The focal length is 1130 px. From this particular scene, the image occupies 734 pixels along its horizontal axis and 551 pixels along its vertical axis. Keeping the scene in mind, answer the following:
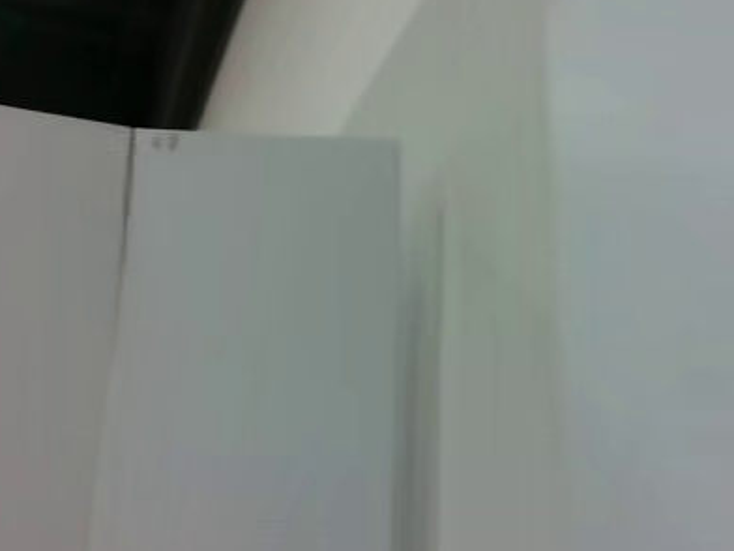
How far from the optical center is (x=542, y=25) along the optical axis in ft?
3.77

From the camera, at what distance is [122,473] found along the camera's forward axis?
4.640ft

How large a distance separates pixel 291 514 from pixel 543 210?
52.9cm

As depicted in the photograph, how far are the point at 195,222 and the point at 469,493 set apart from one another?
560 mm

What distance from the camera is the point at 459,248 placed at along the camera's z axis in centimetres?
130.9

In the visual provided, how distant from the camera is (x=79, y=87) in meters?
5.23

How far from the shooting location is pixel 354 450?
1397mm

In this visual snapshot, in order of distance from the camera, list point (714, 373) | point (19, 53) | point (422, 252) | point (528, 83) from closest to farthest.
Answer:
point (714, 373), point (528, 83), point (422, 252), point (19, 53)

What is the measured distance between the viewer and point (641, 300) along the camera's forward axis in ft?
2.90

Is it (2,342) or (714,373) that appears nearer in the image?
(714,373)

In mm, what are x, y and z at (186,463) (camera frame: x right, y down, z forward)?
(-222, 232, 1413)

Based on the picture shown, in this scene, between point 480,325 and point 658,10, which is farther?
point 480,325

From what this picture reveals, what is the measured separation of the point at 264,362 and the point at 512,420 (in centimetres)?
44.0

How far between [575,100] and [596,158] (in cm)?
8.4

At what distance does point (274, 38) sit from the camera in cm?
264.9

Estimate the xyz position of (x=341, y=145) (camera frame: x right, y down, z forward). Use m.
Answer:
(-0.034, -0.175, 1.537)

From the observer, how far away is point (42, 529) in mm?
1403

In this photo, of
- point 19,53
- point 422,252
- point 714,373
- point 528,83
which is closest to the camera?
point 714,373

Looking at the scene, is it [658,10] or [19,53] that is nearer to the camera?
[658,10]

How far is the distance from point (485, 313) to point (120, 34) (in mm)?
3978

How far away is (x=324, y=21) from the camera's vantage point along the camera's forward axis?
2160 mm

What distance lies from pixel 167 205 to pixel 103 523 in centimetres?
42.0

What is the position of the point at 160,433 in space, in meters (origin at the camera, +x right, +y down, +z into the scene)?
(-0.256, 0.197, 1.428)
